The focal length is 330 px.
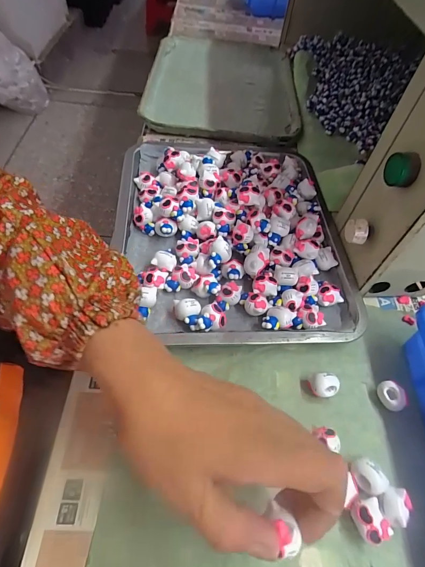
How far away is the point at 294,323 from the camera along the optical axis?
32.7cm

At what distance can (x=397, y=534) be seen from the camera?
0.247m

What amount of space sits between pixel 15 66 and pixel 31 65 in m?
0.108

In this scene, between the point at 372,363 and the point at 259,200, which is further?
the point at 259,200

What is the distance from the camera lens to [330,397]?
30.1cm

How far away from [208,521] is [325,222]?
0.341m

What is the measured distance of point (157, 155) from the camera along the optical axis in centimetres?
46.9

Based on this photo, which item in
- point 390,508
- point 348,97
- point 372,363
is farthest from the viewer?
point 348,97

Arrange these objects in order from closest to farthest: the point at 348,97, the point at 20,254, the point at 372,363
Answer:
1. the point at 20,254
2. the point at 372,363
3. the point at 348,97

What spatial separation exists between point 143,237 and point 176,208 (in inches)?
2.11

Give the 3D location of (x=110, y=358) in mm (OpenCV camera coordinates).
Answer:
(-64, 47, 208)

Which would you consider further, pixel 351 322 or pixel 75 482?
pixel 351 322

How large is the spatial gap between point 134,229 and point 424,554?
0.387 m

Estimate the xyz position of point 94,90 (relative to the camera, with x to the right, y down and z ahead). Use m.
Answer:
(-0.698, -1.141, 1.954)

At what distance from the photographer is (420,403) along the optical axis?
0.944 feet

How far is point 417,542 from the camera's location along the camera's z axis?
248 millimetres

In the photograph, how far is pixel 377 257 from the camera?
317 mm

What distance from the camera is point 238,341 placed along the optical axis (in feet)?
1.001

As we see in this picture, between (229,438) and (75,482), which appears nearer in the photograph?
(229,438)

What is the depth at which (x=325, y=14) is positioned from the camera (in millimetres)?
821

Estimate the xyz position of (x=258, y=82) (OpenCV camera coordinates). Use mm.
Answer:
(87, -380, 622)

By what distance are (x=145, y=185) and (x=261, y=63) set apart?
0.425 metres

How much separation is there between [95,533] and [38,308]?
0.543ft
